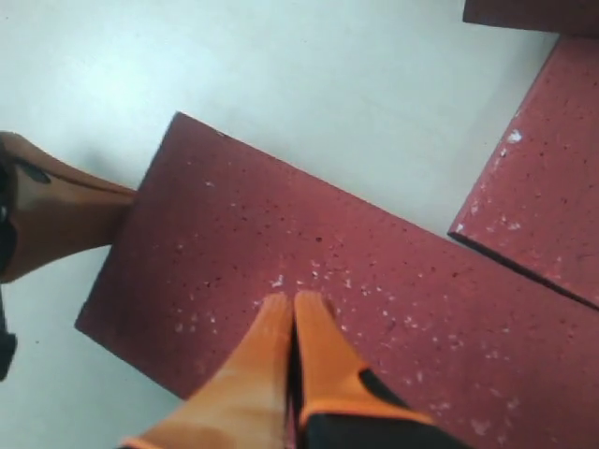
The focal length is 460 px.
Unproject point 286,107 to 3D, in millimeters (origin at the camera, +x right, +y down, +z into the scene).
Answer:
(-6, -55, 259)

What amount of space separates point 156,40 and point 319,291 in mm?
183

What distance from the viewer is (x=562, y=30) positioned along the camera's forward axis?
0.19 metres

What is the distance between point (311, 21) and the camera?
10.18 inches

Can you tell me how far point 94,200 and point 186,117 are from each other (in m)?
0.06

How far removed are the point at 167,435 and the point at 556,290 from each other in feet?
0.56

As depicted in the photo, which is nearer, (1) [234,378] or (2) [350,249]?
(1) [234,378]

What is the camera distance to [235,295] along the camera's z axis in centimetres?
20.9

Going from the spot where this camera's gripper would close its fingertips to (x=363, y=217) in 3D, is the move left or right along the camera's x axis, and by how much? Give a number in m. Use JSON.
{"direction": "right", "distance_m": 0.029}

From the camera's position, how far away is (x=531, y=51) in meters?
0.23

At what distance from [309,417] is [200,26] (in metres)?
0.26

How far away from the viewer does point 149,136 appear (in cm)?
27.6

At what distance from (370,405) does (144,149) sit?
9.38 inches

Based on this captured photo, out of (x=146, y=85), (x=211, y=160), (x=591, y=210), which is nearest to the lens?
(x=591, y=210)

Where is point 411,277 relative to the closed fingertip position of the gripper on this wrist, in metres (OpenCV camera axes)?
(0.048, -0.002, 0.074)

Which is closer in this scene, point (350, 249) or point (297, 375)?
point (297, 375)

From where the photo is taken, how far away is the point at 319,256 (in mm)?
203

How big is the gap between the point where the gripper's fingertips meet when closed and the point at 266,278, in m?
0.09

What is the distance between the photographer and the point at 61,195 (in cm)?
18.5

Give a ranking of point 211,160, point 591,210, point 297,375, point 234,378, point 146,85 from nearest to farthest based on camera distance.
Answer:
point 234,378 → point 297,375 → point 591,210 → point 211,160 → point 146,85

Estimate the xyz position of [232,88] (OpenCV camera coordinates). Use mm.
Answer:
(-38, -68, 267)

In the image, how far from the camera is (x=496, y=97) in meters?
0.23

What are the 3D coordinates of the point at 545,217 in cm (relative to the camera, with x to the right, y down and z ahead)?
(9.7, 0.5, 18.3)

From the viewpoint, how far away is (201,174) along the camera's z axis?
0.715ft

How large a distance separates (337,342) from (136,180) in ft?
0.71

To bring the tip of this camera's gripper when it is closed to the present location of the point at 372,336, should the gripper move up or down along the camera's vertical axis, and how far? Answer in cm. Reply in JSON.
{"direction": "down", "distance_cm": 2.3}

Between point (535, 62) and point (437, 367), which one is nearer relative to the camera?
point (437, 367)
